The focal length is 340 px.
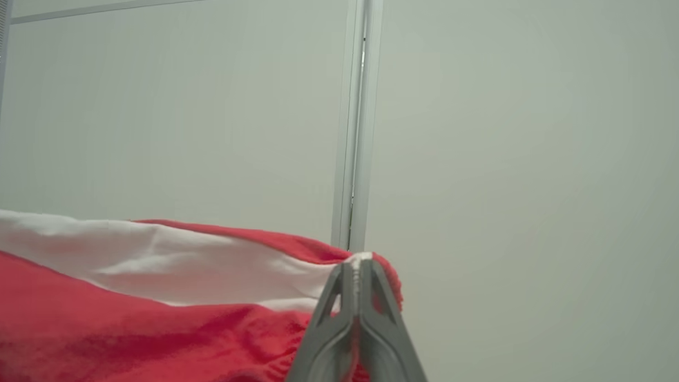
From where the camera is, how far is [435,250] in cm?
64.9

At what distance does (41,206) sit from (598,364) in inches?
51.77

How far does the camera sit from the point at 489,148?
25.48 inches

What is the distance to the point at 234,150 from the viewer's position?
79.1 centimetres

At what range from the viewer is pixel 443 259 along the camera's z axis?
64.3 cm

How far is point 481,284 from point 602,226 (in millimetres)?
233

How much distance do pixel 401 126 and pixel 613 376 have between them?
0.603 meters

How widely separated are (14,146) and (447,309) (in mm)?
1198

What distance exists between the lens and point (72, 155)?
0.896 meters

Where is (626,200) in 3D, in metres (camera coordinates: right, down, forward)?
(0.502, 0.015, 0.571)

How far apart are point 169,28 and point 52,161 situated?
1.514 feet

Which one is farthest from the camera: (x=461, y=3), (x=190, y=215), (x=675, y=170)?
(x=190, y=215)

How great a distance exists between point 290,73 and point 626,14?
64.0 centimetres

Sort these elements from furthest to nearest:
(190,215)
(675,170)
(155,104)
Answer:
(155,104), (190,215), (675,170)

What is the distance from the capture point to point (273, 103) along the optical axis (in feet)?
2.571

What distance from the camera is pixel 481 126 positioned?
2.155 feet

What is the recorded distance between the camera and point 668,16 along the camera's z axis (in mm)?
590

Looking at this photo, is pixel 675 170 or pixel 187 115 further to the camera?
pixel 187 115

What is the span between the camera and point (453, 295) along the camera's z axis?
24.71 inches

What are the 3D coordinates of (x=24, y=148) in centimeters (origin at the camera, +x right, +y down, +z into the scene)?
(-85.1, -11.5, 94.4)

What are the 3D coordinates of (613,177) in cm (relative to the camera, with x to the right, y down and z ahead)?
(48.1, -2.6, 58.2)

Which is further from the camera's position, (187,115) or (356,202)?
(187,115)

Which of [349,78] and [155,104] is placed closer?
[349,78]
